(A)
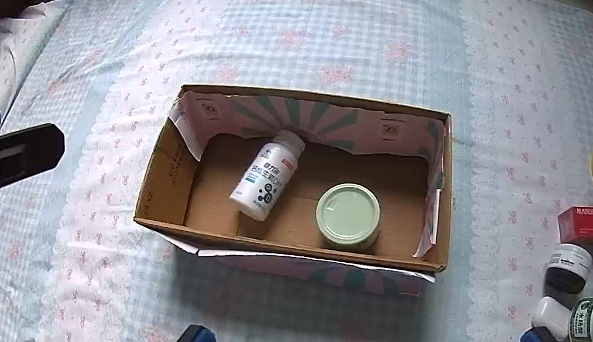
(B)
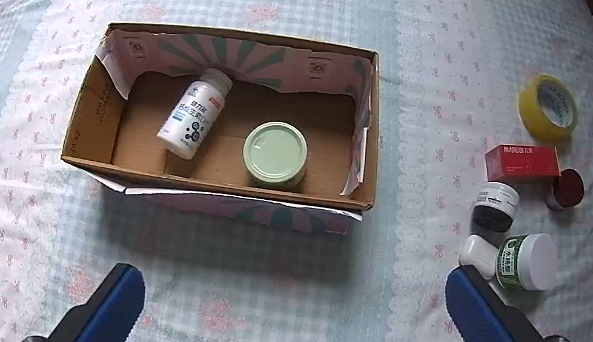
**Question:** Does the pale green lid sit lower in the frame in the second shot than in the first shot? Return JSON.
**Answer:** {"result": "no"}

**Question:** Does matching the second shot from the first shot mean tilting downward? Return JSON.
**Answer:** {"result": "yes"}

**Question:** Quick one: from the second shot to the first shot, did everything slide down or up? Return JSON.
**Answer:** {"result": "down"}

